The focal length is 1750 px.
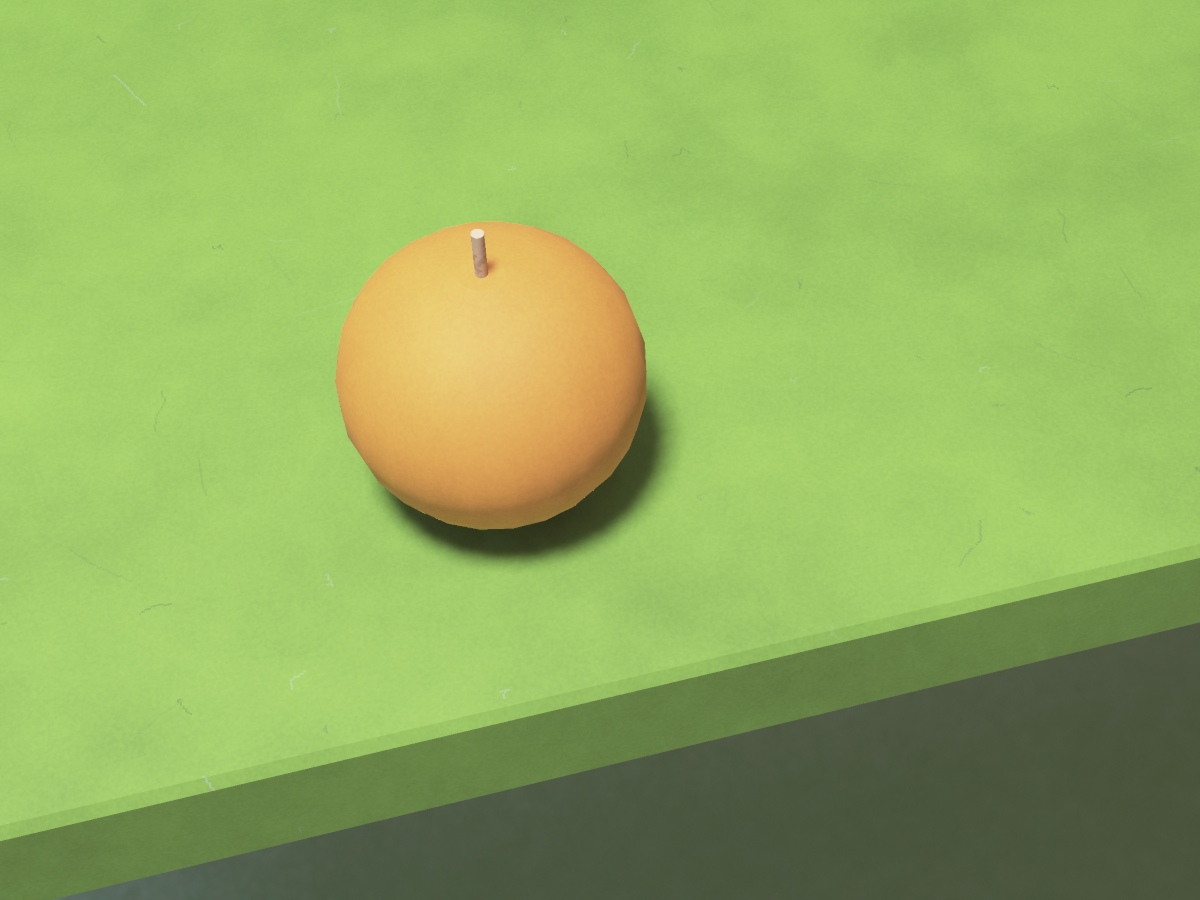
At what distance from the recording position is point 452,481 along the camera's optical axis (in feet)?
1.062

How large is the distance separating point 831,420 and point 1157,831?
2.332 ft

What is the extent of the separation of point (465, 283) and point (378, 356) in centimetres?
2.1

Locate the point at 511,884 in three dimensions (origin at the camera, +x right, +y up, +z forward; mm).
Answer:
(-50, -244, 981)

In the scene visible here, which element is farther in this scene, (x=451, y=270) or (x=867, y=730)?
(x=867, y=730)

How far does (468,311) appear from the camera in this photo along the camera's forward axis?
1.046 ft

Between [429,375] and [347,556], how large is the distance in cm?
5.4

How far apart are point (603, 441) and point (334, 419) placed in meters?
0.075

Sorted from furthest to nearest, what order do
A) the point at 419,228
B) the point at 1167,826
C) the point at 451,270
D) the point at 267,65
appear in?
the point at 1167,826 > the point at 267,65 > the point at 419,228 > the point at 451,270

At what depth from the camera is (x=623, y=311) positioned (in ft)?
1.097

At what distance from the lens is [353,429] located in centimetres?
33.3

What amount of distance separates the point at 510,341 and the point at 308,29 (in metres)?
0.182

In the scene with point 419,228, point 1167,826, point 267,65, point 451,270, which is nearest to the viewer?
point 451,270

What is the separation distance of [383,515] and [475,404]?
0.175 feet

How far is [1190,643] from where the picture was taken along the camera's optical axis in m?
1.071

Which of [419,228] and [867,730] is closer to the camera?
[419,228]

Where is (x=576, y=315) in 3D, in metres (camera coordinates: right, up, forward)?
(-0.004, 0.025, 0.323)

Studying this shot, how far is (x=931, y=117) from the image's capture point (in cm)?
43.4

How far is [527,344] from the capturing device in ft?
1.041

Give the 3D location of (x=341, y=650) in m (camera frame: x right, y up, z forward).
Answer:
(-0.050, -0.039, 0.339)

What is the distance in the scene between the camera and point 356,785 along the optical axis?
33.4 centimetres

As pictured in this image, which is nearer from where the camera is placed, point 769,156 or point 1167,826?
point 769,156

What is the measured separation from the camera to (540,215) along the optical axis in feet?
1.362
